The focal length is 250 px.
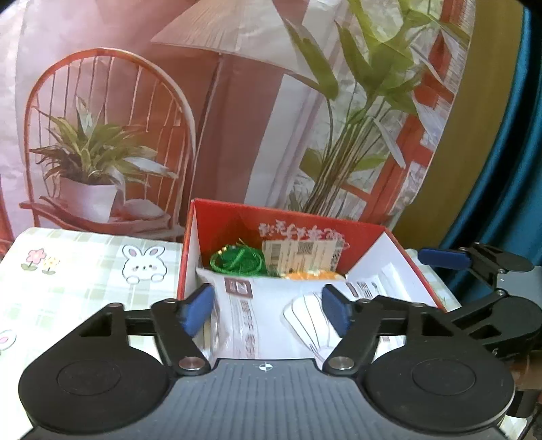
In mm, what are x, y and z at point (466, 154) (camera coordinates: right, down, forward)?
(547, -197, 500)

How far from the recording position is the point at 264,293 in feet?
0.877

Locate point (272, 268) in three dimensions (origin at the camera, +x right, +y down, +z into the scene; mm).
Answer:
(11, 65, 388)

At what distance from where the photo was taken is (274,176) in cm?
49.7

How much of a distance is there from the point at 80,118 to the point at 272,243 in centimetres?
40.9

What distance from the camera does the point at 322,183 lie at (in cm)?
53.0

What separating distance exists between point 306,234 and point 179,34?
1.232 feet

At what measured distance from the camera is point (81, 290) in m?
0.281

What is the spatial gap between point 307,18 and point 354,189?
0.377m

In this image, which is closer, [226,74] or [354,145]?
[226,74]

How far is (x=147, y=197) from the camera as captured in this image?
45.2 centimetres

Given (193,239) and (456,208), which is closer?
(193,239)

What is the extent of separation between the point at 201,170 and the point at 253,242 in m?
0.184

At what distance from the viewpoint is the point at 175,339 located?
70 millimetres

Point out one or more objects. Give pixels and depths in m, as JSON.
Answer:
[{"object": "green tassel ornament", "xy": [237, 261], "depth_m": 0.300}, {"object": "red cardboard box", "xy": [291, 220], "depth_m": 0.347}, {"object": "white soft pack", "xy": [268, 315], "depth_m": 0.241}]

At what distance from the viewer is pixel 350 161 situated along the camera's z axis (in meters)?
0.500

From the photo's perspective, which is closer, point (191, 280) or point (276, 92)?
point (191, 280)

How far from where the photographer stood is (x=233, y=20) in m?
0.292
